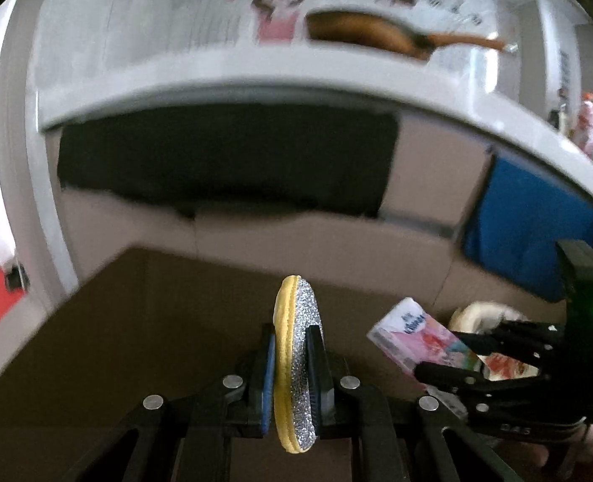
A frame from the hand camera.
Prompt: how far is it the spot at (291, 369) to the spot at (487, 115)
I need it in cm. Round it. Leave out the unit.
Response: 36

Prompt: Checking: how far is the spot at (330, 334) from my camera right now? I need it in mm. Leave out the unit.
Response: 319

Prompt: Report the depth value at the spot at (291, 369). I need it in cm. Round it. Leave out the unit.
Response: 10

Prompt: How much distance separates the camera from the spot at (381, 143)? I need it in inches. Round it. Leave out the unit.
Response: 12

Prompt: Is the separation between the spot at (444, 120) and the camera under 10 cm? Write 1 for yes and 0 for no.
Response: 0

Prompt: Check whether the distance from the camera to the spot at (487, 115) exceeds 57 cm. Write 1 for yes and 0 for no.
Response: 0

